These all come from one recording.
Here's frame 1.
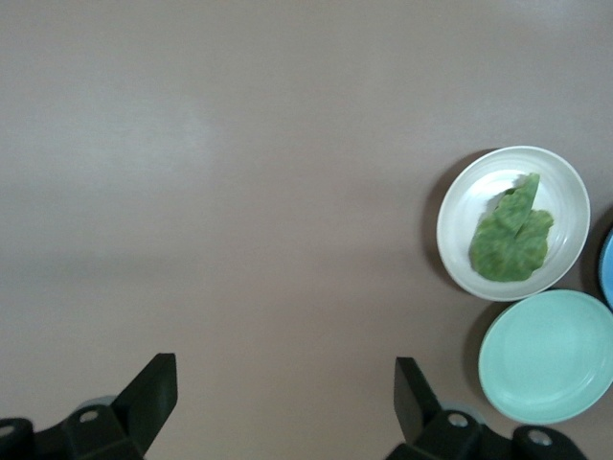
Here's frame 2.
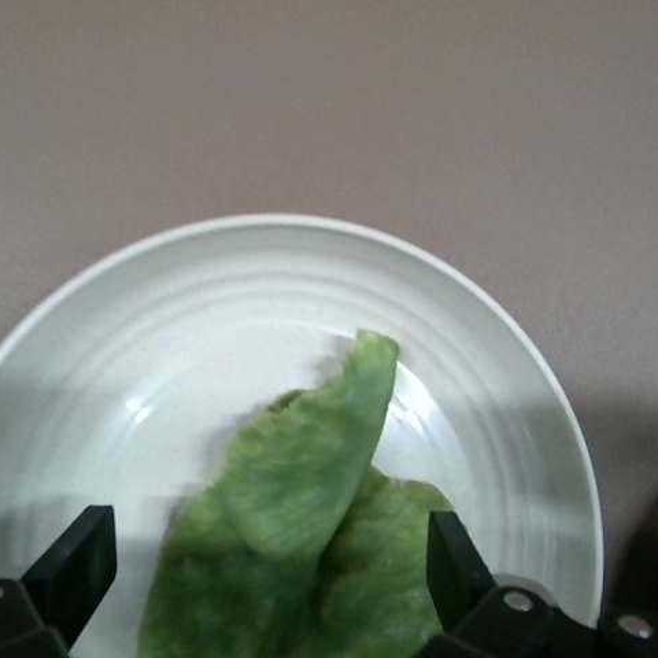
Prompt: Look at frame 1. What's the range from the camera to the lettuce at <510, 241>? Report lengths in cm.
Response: 48.0 cm

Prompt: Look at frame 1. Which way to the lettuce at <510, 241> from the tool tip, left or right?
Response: right

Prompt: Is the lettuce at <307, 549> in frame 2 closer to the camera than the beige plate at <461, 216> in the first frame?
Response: yes

